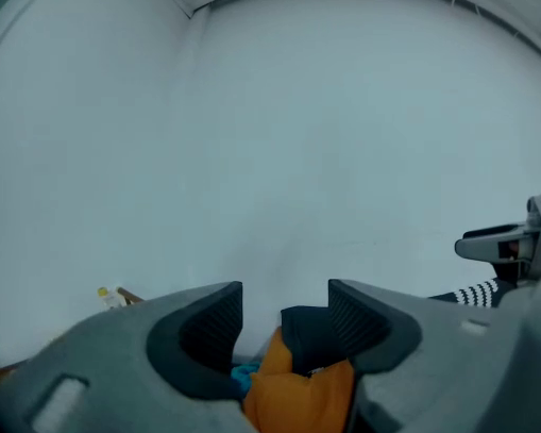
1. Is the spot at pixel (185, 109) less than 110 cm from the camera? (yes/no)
yes
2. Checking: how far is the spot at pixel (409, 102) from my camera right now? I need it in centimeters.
43.5 cm
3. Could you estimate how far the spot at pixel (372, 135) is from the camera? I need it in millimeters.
507 mm
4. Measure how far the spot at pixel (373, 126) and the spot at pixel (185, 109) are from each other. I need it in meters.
0.963 m
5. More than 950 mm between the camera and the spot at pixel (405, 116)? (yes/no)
no
